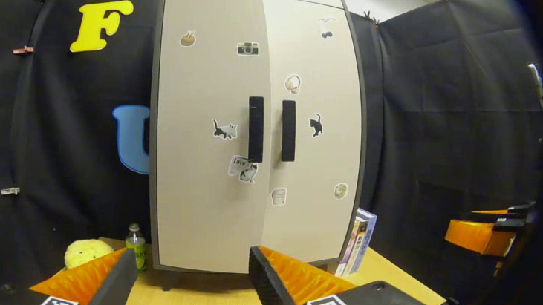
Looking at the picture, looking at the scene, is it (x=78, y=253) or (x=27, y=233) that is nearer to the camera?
(x=78, y=253)

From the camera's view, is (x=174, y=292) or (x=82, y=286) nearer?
(x=82, y=286)

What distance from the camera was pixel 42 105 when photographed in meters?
0.618

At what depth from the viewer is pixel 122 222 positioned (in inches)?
31.37

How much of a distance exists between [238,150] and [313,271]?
1.155 feet

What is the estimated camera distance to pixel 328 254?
1.953 feet

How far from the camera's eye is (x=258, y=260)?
13.3cm

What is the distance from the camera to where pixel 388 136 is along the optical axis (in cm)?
124.3

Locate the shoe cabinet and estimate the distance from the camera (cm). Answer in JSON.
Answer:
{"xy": [255, 122], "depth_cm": 43.4}

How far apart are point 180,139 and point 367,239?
2.202 ft

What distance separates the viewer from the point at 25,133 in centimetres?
57.8

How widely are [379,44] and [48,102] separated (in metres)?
1.784

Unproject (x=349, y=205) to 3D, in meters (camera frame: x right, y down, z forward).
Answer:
(0.214, 0.154, 0.592)

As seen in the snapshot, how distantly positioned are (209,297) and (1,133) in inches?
40.32

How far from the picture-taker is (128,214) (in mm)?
803

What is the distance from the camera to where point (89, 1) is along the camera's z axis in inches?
25.40

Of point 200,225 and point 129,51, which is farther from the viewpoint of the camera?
point 129,51

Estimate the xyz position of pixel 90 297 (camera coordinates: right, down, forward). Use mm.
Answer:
(-71, 78, 64)
